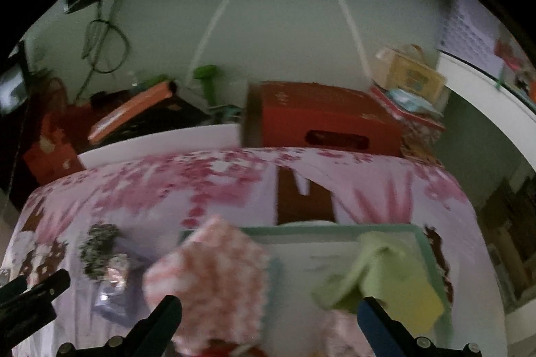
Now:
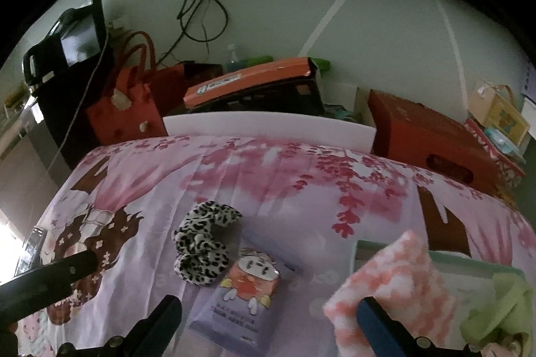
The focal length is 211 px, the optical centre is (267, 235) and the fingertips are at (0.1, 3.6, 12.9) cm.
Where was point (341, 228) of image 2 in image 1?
[189, 222]
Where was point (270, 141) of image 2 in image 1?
[152, 159]
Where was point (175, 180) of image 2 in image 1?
[86, 210]
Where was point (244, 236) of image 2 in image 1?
[117, 243]
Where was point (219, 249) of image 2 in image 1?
[101, 255]
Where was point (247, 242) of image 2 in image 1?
[117, 247]
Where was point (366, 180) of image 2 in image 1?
[221, 175]
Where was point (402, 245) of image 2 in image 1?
[206, 229]
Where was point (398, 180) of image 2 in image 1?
[256, 166]
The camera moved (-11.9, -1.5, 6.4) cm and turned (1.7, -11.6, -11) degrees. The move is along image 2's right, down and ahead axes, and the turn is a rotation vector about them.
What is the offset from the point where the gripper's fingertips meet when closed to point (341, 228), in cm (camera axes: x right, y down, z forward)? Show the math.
Match in image 1: (189, 222)
Lens distortion: too large to triangulate
Depth ~ 20.8 cm
Right of the camera ~ 7.7 cm
Down from the camera ~ -0.8 cm
Offset = (right, down, depth) - fingertips = (7.7, -0.8, 20.8) - (0.1, 3.6, 12.9) = (7.6, -4.4, 7.9) cm
If I closed now, would that point be between the fingertips? no
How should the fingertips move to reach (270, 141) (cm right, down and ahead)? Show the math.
Match in image 1: (152, 159)
Lens distortion: too large to triangulate
Depth ~ 31.2 cm
Right of the camera ~ 0.5 cm
Down from the camera ~ -14.9 cm
Offset = (right, down, depth) - fingertips = (0.5, -14.9, 31.2) - (0.1, 3.6, 12.9) = (0.4, -18.5, 18.3) cm
If I closed now, would that point be between the fingertips? no
